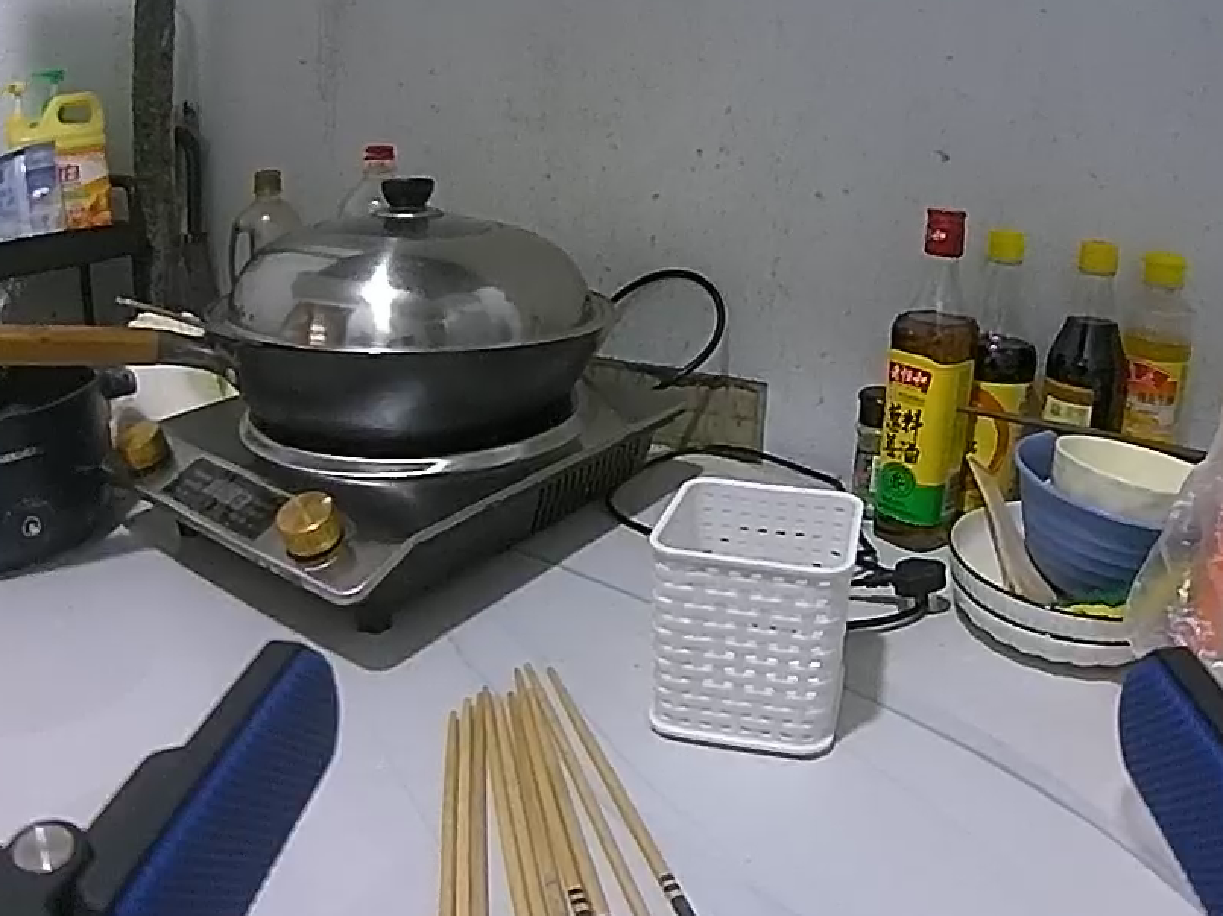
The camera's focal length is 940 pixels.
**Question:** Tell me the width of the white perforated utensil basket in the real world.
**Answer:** Around 9.6 centimeters

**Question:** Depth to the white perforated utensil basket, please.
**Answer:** Around 45.6 centimeters

